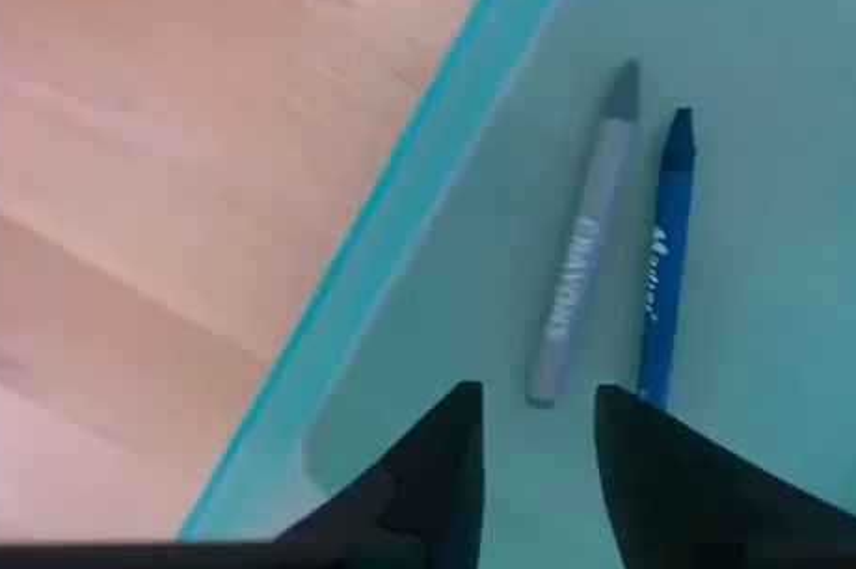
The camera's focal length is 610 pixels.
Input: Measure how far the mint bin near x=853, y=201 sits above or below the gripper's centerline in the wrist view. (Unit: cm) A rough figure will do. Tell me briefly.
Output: 3 cm up.
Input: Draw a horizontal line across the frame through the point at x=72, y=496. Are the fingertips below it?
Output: No.
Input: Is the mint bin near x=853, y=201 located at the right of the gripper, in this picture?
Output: yes
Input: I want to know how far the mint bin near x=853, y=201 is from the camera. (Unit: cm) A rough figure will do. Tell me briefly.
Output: Somewhere near 15 cm.
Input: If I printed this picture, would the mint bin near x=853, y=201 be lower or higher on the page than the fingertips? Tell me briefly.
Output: In the picture, the mint bin near x=853, y=201 appears higher than the fingertips.
